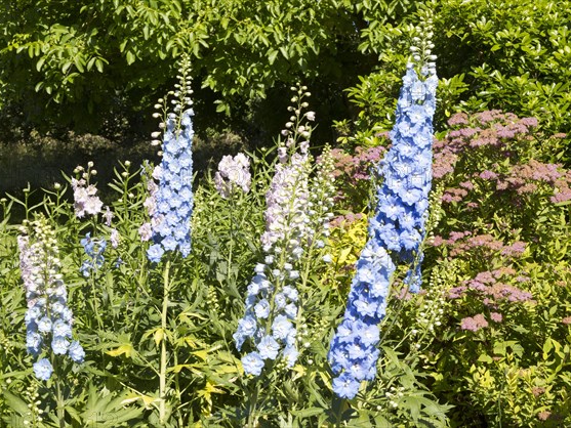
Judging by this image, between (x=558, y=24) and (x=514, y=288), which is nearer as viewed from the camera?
(x=514, y=288)

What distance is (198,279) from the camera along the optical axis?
4.33 m

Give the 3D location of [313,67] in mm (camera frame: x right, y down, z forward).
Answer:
(323, -1716, 9392)

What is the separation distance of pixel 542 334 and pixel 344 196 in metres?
1.76

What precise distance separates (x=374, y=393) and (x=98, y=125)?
29.0 feet

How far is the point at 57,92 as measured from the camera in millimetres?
8961

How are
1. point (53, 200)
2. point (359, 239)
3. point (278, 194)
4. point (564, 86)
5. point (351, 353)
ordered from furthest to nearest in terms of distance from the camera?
point (53, 200) > point (564, 86) > point (359, 239) > point (278, 194) > point (351, 353)

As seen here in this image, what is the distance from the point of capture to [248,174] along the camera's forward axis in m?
4.50

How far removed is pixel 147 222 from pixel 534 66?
388cm

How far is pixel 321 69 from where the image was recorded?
382 inches

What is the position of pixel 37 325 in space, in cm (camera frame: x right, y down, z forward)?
(-95, 43, 308)

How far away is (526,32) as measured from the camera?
6639mm

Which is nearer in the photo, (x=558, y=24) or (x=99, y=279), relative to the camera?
(x=99, y=279)

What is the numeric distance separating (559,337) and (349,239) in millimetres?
1379

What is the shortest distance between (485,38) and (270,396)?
4537mm

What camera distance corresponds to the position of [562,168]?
5987 mm

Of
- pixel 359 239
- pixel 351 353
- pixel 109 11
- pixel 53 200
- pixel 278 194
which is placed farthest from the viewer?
pixel 53 200

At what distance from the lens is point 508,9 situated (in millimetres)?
6752

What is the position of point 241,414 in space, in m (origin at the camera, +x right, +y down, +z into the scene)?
(-0.17, 0.78, 3.12)

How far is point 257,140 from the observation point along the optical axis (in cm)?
1781

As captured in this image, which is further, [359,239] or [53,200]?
[53,200]

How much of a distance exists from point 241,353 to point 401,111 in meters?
1.52

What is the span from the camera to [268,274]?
305cm
